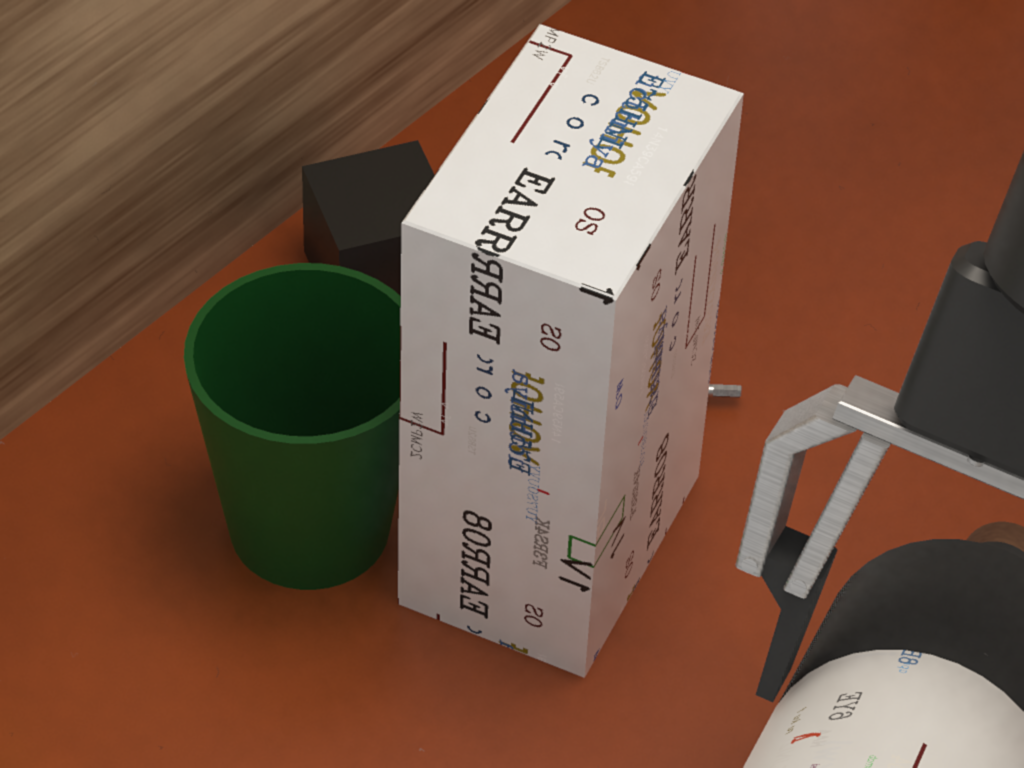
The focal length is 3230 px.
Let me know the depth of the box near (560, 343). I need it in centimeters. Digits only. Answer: 94.5
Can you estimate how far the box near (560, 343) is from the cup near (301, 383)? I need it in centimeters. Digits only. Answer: 16.4
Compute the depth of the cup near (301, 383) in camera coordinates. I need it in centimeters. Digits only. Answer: 108.5
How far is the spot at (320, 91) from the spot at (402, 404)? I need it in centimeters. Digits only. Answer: 20.2
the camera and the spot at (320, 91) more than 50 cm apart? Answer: yes
